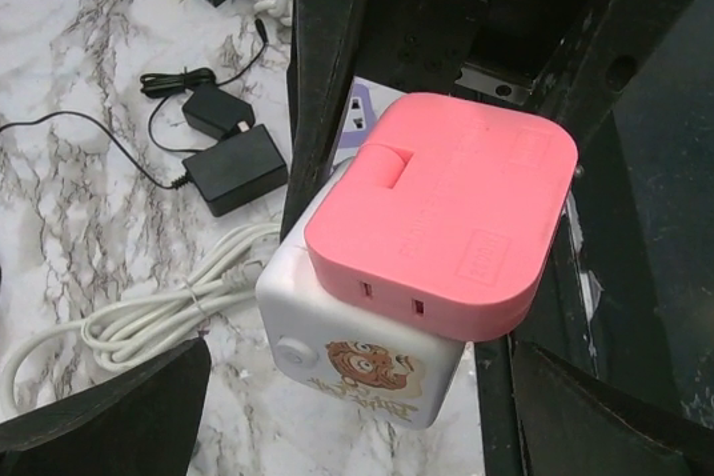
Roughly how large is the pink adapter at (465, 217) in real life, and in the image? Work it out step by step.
Actual span ~ 5.2 cm
Edge pixels: (343, 178), (549, 245)
Apparent span = sqrt((549 - 343)**2 + (245 - 178)**2) = 217 px
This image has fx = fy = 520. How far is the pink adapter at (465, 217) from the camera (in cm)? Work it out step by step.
Distance = focal length * actual span / apparent span = 520 * 5.2 / 217 = 12.5 cm
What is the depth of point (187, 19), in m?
0.50
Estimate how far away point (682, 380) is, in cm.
40.6
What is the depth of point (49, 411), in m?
0.09
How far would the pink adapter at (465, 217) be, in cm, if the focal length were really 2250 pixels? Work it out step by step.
Distance = focal length * actual span / apparent span = 2250 * 5.2 / 217 = 53.9 cm
